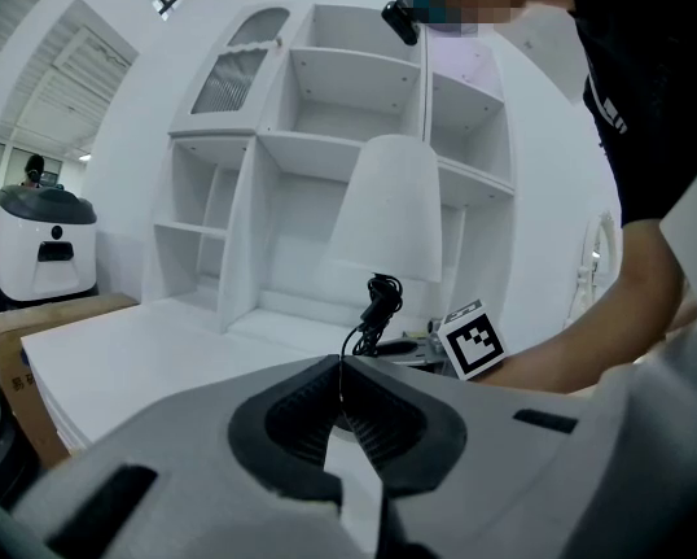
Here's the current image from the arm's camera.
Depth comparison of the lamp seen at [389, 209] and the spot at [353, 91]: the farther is the spot at [353, 91].
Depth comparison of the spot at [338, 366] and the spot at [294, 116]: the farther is the spot at [294, 116].
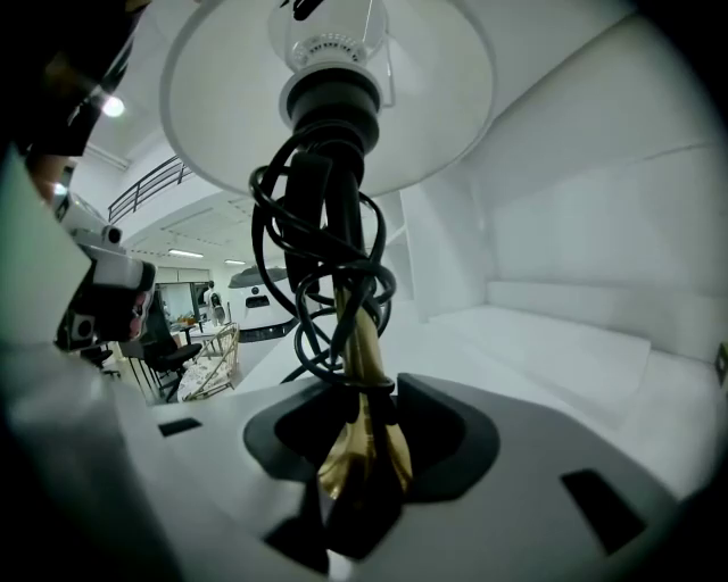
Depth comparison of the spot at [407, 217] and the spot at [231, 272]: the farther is the spot at [231, 272].
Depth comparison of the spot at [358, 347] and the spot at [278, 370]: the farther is the spot at [278, 370].
